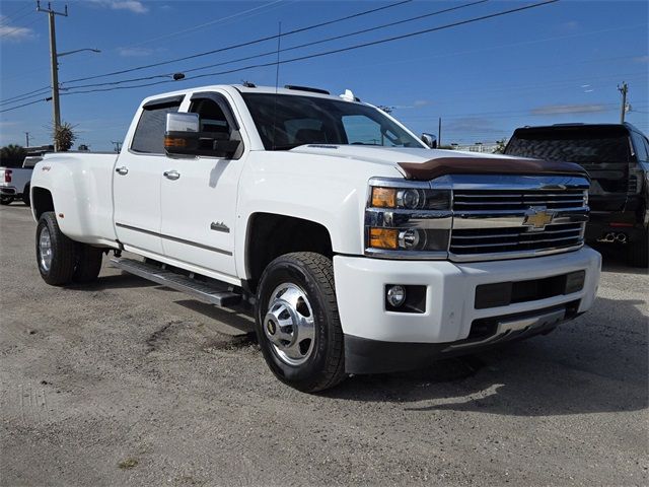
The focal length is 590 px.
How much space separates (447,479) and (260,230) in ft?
6.66

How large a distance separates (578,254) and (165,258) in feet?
10.7

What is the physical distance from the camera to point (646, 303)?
5910 mm

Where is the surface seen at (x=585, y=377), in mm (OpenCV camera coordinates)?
(1762, 907, 3959)

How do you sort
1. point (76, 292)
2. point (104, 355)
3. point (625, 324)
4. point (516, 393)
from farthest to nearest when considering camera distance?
point (76, 292), point (625, 324), point (104, 355), point (516, 393)

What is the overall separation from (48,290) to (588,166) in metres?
6.85

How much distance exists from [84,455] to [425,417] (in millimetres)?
1811

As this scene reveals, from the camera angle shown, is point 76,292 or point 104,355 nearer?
point 104,355

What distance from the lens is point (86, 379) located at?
3.90 m

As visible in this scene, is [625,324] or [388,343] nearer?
[388,343]

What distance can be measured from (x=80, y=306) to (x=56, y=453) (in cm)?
319

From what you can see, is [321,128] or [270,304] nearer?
[270,304]

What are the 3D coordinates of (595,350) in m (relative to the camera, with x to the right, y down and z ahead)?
(2.09, 0.83, 4.53)

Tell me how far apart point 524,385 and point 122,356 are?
287cm

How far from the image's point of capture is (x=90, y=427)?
3199mm

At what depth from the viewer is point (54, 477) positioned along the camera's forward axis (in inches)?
107

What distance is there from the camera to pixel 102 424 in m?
3.23

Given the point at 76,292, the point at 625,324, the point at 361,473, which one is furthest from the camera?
the point at 76,292

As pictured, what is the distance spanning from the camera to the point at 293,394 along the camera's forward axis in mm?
3641

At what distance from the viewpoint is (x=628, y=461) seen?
287 cm

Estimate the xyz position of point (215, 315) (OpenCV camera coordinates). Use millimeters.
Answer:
(-1038, 681, 5586)

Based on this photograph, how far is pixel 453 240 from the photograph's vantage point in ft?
10.2

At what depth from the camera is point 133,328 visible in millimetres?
5133
